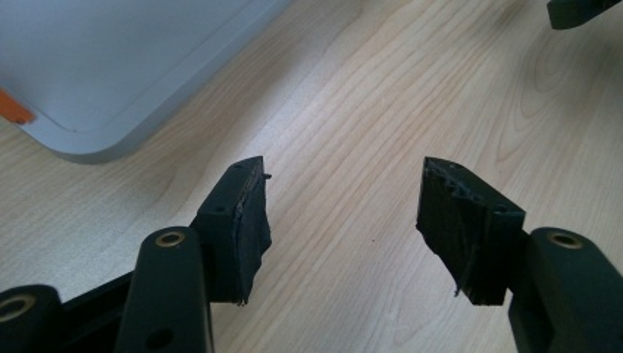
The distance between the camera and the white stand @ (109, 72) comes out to 0.142 m.
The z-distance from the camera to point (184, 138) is 0.150 m.
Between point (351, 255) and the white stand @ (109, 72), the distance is 0.140 m.
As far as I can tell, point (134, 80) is 0.144 m from the camera.
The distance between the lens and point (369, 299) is 0.152 m.
